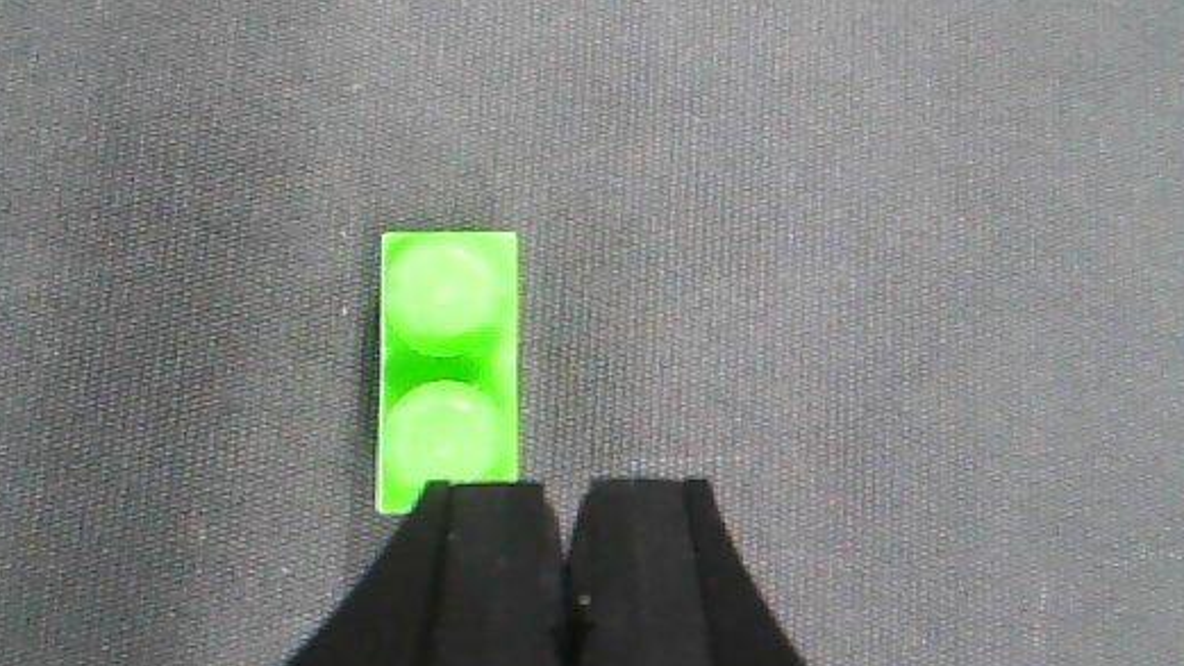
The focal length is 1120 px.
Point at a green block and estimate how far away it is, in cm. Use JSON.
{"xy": [448, 285], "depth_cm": 23.6}
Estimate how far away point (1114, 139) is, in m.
0.301
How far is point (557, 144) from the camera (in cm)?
29.0
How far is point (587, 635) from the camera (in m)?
0.085
